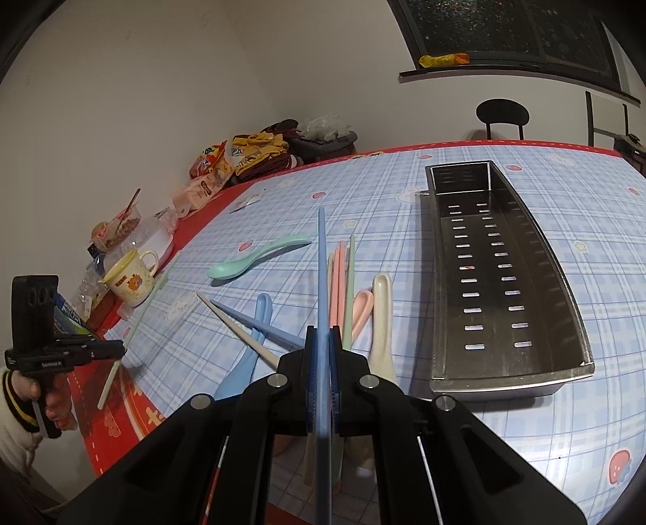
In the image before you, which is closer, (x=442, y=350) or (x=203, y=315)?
(x=442, y=350)

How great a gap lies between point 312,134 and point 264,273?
945mm

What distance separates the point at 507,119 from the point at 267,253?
107.1cm

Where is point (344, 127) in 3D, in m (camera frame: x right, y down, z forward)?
(0.109, -0.660, 1.024)

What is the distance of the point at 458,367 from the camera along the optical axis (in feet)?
0.45

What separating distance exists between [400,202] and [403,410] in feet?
0.98

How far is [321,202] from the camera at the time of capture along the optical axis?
407mm

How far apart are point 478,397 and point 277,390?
11.3cm

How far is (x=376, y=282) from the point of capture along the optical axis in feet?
0.67

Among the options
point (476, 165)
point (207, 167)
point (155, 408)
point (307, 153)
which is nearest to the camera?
point (155, 408)

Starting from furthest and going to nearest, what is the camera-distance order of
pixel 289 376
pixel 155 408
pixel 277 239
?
pixel 277 239 > pixel 155 408 > pixel 289 376

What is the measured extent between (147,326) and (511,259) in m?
0.48

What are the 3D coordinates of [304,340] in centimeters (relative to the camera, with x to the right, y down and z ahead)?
(-1.4, 6.0, 20.3)

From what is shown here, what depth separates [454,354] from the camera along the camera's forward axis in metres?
0.14

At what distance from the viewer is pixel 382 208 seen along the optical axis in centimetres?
32.2

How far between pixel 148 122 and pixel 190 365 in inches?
36.48

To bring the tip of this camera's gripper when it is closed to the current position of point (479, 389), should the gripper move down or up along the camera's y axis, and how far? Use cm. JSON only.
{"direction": "down", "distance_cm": 2.0}

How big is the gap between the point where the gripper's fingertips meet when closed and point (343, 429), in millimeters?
64

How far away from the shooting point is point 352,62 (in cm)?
90.9

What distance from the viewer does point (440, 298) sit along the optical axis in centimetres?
13.6

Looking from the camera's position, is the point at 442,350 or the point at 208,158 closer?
the point at 442,350

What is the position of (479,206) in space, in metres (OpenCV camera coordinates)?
(0.190, -0.074, 0.249)

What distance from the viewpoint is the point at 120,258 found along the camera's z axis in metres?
0.40

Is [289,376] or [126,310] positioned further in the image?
[126,310]

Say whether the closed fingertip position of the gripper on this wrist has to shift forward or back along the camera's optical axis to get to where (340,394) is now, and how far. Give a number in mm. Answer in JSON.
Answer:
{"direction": "back", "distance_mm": 51}

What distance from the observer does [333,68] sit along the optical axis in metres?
0.96

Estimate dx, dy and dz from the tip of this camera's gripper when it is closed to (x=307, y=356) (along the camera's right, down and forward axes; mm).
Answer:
(-7, 0, -30)
